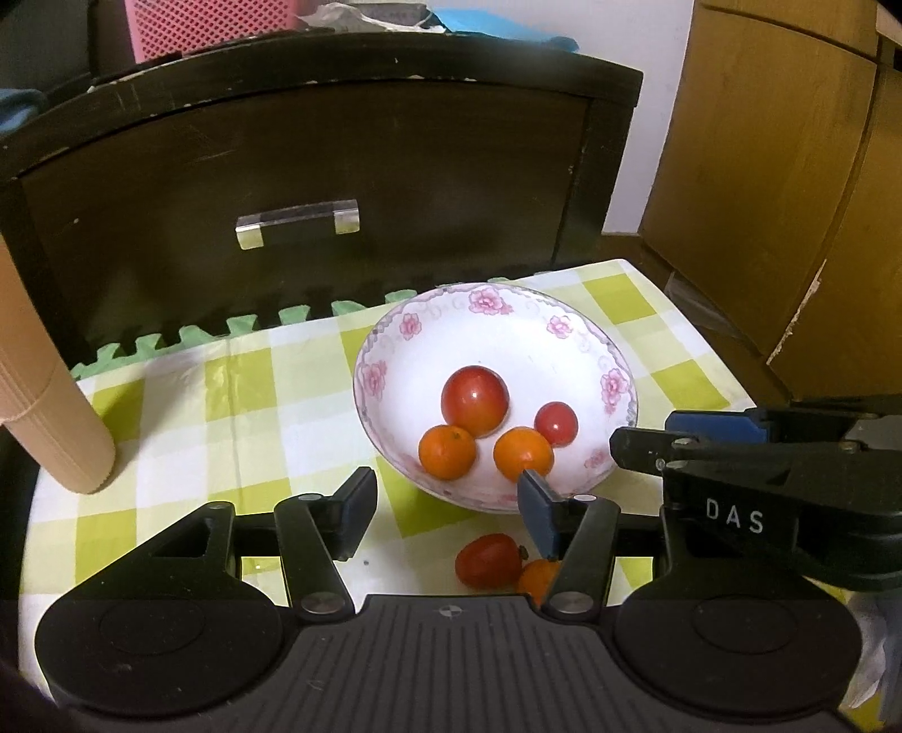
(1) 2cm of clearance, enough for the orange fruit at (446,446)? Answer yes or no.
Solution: No
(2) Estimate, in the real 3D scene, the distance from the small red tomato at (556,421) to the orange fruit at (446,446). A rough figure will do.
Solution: About 7cm
